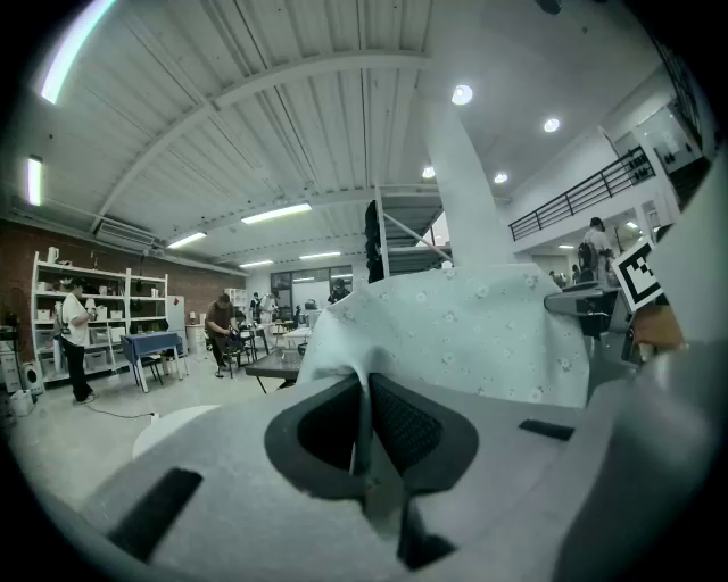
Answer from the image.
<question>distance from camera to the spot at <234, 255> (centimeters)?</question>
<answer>467.8 centimeters</answer>
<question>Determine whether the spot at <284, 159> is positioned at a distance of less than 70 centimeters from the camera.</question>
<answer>no</answer>
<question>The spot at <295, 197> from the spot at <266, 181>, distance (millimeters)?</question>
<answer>573 millimeters</answer>
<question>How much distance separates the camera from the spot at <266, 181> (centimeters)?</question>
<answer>204.0 centimeters</answer>
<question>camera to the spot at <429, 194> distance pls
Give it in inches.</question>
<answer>45.0 inches</answer>
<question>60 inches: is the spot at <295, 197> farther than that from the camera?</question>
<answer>yes</answer>
